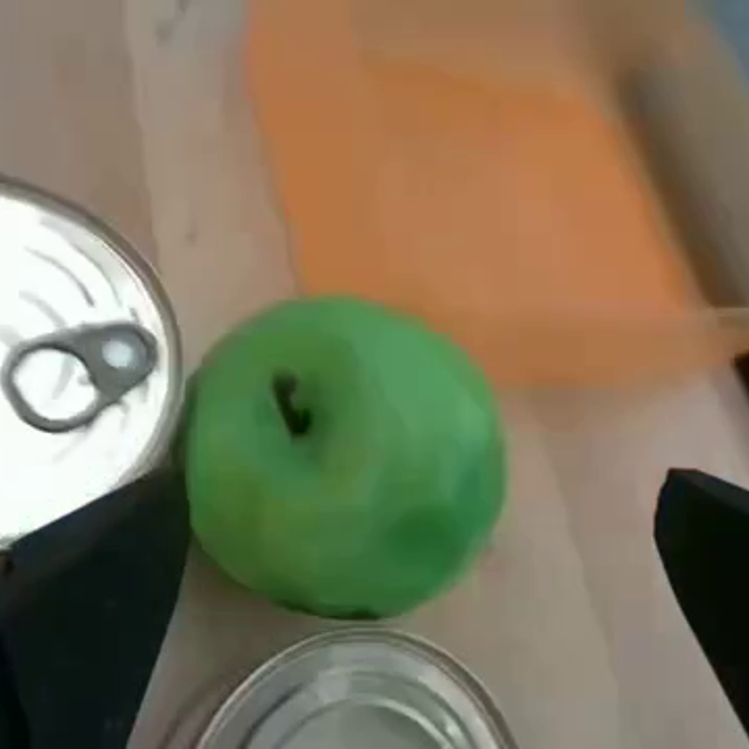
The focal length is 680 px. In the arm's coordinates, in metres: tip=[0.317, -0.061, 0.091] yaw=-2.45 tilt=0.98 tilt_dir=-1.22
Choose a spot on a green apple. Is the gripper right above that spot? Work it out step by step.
Green apple: pixel (342, 483)
Where the gripper would land: (340, 543)
Offset right in the picture ≈ -0.002 m
Offset up in the picture ≈ 0.010 m
Picture right, in the arm's axes = (cos(yaw), sin(yaw)) = (cos(-2.45), sin(-2.45)) = (-0.770, -0.638)
Picture up, in the arm's axes = (-sin(yaw), cos(yaw)) = (0.638, -0.770)
Move = offset right × picture right + offset up × picture up = -0.002 × (-0.770, -0.638) + 0.010 × (0.638, -0.770) = (0.008, -0.006) m
New position = tip + move = (0.317, -0.061) + (0.008, -0.006) = (0.325, -0.067) m
Distance to move = √(0.008² + (-0.006)²) = 0.010 m
Lined up (within 0.02 m)? 0.010 < 0.02, so yes
